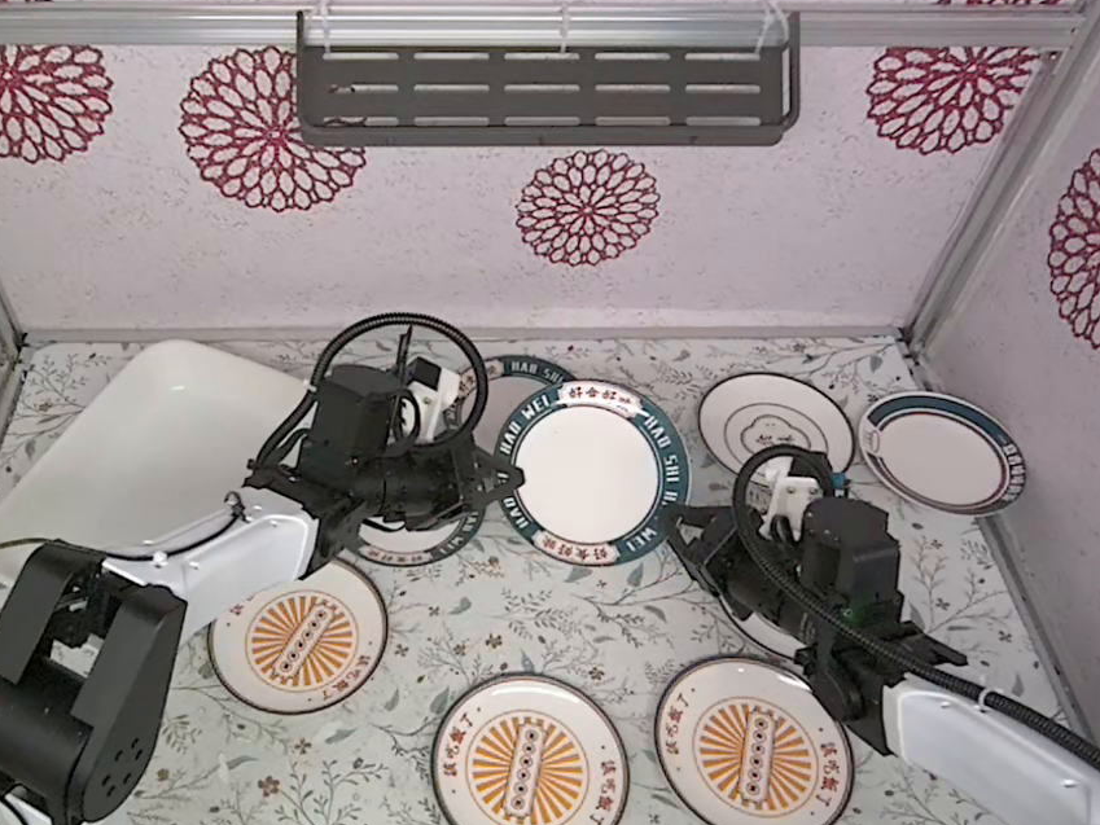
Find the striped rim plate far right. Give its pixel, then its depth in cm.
(945, 455), 111.9 cm
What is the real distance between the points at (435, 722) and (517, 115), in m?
0.595
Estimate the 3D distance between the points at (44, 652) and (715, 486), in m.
0.775
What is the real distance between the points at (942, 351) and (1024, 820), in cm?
88.2
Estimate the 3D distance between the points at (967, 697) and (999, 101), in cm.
75.4
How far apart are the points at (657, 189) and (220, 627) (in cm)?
70.3
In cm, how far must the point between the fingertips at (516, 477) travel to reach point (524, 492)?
1.9
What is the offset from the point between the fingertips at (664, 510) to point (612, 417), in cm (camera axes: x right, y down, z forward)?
-4.0, -8.5, 3.7
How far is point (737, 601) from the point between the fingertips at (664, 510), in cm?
11.5
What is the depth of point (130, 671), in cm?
50.0
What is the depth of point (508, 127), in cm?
96.1
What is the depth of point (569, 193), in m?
1.144
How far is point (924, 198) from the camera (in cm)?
114.5
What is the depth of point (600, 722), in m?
0.903
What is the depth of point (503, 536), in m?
1.051
